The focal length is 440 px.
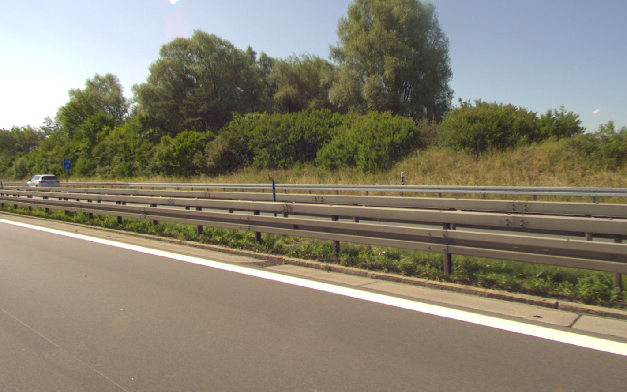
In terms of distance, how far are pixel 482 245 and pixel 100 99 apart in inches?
3310

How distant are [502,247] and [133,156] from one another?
170 ft

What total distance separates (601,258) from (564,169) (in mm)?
19393

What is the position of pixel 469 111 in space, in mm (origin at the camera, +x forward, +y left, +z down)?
(26891, -9517, -5022)

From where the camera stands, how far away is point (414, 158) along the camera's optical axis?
2853 centimetres

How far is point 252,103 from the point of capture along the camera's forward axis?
2207 inches

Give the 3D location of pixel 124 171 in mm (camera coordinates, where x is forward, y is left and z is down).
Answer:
(51527, 22314, -2777)

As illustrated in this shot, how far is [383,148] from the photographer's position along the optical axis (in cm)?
2954

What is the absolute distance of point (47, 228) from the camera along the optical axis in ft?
43.0

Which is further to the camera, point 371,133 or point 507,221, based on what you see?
point 371,133

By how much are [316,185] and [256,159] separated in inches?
436

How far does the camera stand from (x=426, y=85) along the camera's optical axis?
145 feet

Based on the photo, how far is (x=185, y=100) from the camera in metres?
47.5

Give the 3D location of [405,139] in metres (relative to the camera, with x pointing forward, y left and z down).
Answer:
(29.58, -6.20, -3.70)

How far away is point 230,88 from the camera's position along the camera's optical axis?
54.4m

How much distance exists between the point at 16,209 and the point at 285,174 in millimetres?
18995

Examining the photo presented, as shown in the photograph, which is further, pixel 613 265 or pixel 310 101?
pixel 310 101

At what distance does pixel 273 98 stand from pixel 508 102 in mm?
34769

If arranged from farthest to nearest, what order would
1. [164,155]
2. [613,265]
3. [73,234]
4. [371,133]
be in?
[164,155], [371,133], [73,234], [613,265]

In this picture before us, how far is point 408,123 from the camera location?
31201 mm

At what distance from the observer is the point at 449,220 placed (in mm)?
6240

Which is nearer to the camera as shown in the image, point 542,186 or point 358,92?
point 542,186

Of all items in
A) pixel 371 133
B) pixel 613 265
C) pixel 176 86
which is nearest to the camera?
pixel 613 265
